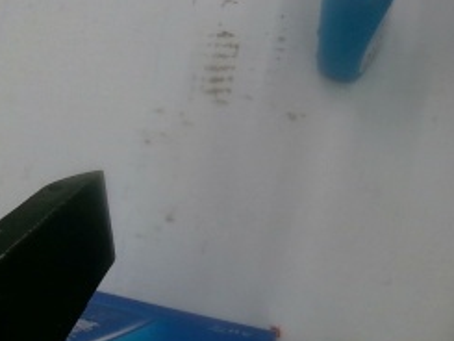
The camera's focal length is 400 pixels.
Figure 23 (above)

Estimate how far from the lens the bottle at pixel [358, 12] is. ~0.240 metres.
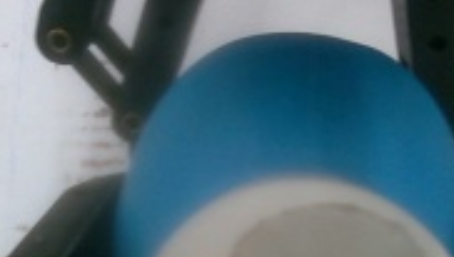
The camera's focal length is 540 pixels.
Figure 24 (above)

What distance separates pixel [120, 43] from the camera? ~0.103 metres.
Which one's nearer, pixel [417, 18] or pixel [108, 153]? Pixel [417, 18].
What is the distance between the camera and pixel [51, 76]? ~0.376 metres.
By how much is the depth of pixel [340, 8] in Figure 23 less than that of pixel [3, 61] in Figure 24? 0.137 metres.
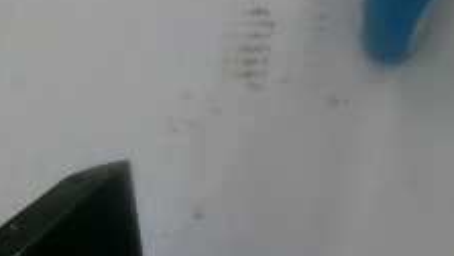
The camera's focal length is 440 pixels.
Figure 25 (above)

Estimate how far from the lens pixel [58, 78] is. ~0.432 metres.
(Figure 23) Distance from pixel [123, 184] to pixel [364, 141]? ~0.224 metres.
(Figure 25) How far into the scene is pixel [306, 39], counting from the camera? ~0.373 metres.
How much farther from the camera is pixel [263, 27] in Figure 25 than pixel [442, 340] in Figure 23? 0.074 metres.
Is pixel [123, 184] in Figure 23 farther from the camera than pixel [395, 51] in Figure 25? Yep.
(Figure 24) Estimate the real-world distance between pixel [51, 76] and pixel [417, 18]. ~0.325 metres.
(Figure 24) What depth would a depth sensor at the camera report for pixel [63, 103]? ~0.372 metres.
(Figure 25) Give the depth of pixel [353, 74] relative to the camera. ~0.355 metres.
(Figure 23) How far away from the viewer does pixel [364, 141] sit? ~0.346 metres.
